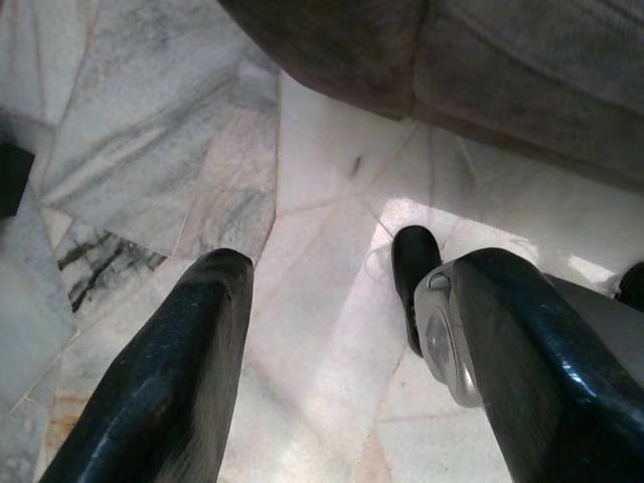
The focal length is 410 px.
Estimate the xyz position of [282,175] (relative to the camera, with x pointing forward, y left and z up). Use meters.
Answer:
(0.638, 0.069, 0.097)

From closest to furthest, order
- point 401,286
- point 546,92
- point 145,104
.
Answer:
point 546,92
point 401,286
point 145,104

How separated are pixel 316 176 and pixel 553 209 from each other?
34.7cm

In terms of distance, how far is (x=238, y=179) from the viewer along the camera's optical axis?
2.130 ft

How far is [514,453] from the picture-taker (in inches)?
2.88

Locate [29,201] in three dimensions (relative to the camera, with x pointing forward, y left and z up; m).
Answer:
(0.724, 0.531, 0.064)

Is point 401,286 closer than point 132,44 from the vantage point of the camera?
Yes

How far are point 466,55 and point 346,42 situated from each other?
102mm

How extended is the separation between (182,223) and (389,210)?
334mm

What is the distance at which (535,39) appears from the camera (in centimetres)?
20.8

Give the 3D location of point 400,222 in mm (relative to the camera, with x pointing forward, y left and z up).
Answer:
(612, -112, 23)

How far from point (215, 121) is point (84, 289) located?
1.206ft

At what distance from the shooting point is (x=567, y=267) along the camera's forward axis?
1.882ft

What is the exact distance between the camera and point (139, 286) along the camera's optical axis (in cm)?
67.5

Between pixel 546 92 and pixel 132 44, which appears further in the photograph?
pixel 132 44

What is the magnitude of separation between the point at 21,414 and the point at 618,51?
947mm

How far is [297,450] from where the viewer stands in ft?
2.074

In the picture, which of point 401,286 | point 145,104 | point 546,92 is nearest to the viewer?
point 546,92

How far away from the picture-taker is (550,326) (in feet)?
0.212

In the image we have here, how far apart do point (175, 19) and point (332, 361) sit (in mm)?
611

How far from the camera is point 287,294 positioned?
63.5 cm

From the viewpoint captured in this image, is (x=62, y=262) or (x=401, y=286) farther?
(x=62, y=262)

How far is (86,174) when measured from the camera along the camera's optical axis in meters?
0.701
